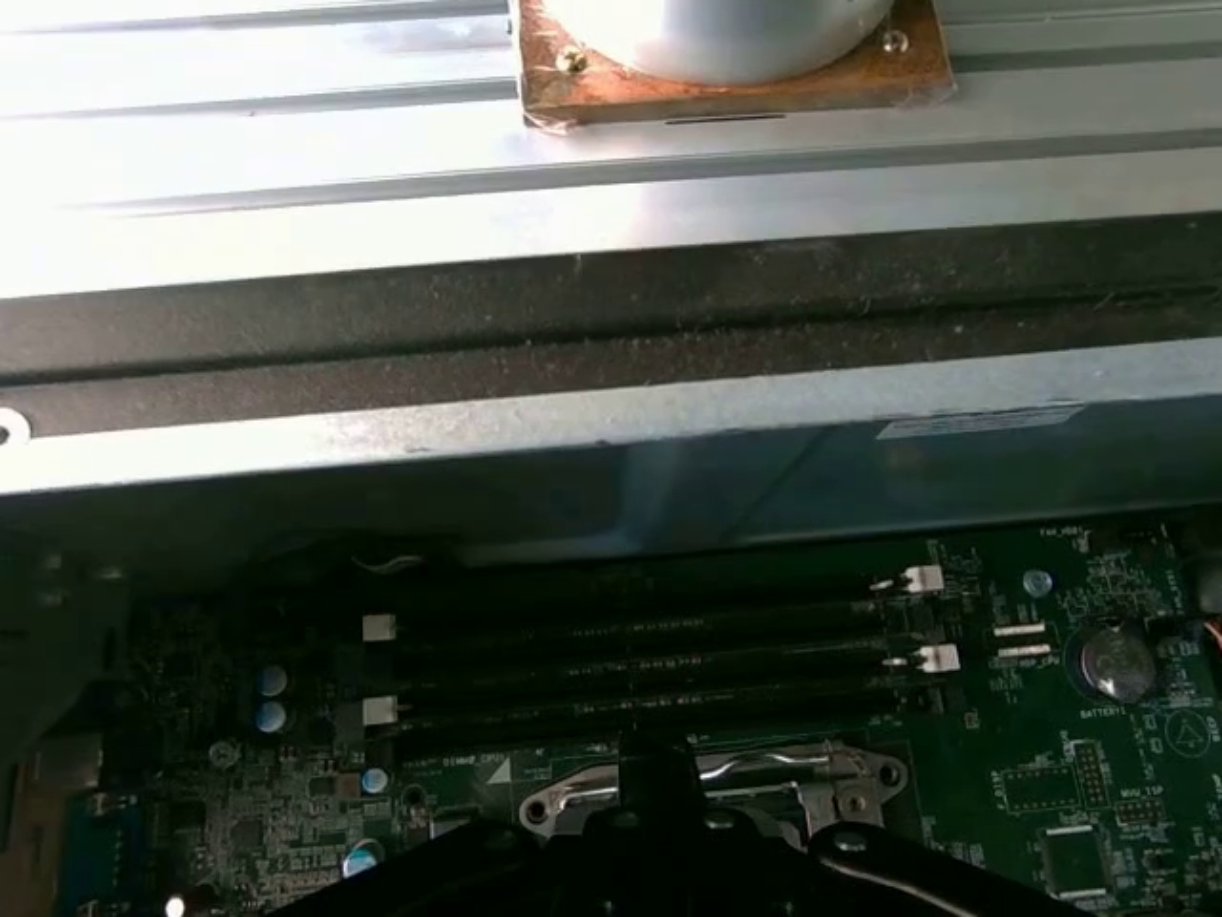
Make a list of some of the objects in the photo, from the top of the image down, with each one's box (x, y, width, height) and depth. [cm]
brown square plate: [516, 0, 439, 130], 26.9 cm
green motherboard: [59, 522, 1163, 395], 20.4 cm

